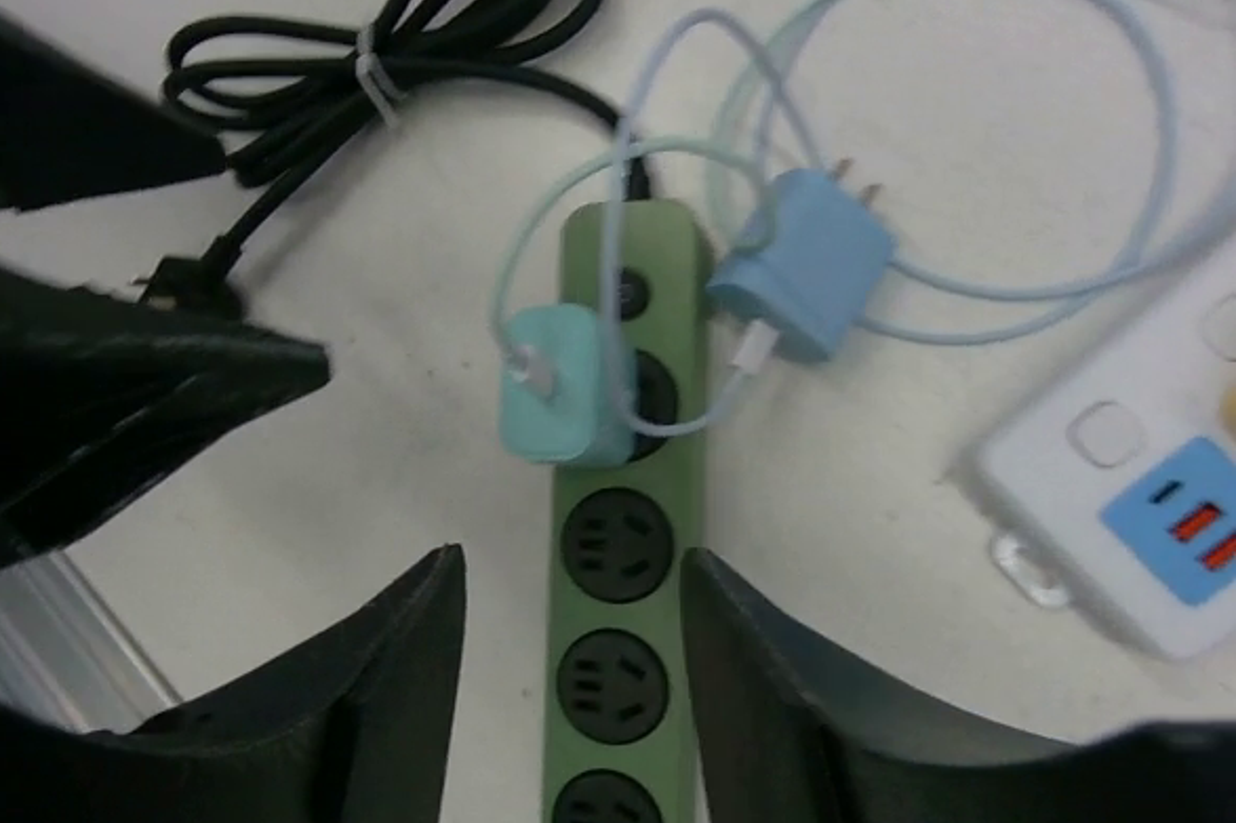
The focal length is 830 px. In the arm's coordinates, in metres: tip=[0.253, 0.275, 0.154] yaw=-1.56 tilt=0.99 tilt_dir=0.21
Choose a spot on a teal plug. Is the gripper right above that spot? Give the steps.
Teal plug: at (559, 388)
Going straight down, the gripper lands at: (695, 553)
Offset right in the image ≈ -0.024 m
Offset up in the image ≈ 0.045 m
Image right, in the arm's axes = (cos(yaw), sin(yaw)) = (cos(-1.56), sin(-1.56)) = (0.011, -1.000)
Image up, in the arm's axes = (-sin(yaw), cos(yaw)) = (1.000, 0.011)
Move = offset right × image right + offset up × image up = -0.024 × (0.011, -1.000) + 0.045 × (1.000, 0.011) = (0.045, 0.024) m
Goal = tip + move = (0.253, 0.275) + (0.045, 0.024) = (0.298, 0.299) m
Distance to move = √(0.045² + 0.024²) = 0.051 m
Lined up (within 0.02 m)? 0.051 ≥ 0.02, so no
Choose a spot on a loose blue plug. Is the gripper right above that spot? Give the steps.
Loose blue plug: at (805, 266)
Going straight down, the gripper lands at: (695, 553)
Offset right in the image ≈ 0.039 m
Offset up in the image ≈ 0.084 m
Image right, in the arm's axes = (cos(yaw), sin(yaw)) = (cos(-1.56), sin(-1.56)) = (0.011, -1.000)
Image up, in the arm's axes = (-sin(yaw), cos(yaw)) = (1.000, 0.011)
Move = offset right × image right + offset up × image up = 0.039 × (0.011, -1.000) + 0.084 × (1.000, 0.011) = (0.084, -0.038) m
Goal = tip + move = (0.253, 0.275) + (0.084, -0.038) = (0.337, 0.237) m
Distance to move = √(0.084² + (-0.038)²) = 0.092 m
Lined up (within 0.02 m)? 0.092 ≥ 0.02, so no
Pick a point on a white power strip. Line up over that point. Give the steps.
White power strip: at (1150, 516)
Going straight down, the gripper lands at: (695, 553)
Offset right in the image ≈ 0.126 m
Offset up in the image ≈ 0.011 m
Image right, in the arm's axes = (cos(yaw), sin(yaw)) = (cos(-1.56), sin(-1.56)) = (0.011, -1.000)
Image up, in the arm's axes = (-sin(yaw), cos(yaw)) = (1.000, 0.011)
Move = offset right × image right + offset up × image up = 0.126 × (0.011, -1.000) + 0.011 × (1.000, 0.011) = (0.012, -0.126) m
Goal = tip + move = (0.253, 0.275) + (0.012, -0.126) = (0.265, 0.149) m
Distance to move = √(0.012² + (-0.126)²) = 0.127 m
Lined up before the move (within 0.02 m)? 0.127 ≥ 0.02, so no
